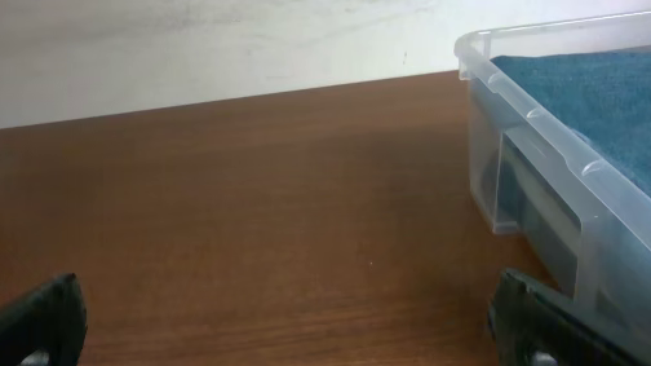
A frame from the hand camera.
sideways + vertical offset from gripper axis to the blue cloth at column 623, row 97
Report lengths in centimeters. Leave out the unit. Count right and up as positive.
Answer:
(23.0, -2.5)
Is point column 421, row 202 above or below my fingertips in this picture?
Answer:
above
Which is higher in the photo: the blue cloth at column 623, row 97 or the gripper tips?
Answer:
the blue cloth at column 623, row 97
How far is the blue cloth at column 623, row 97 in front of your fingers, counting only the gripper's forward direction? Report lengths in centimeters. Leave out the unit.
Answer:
20.2
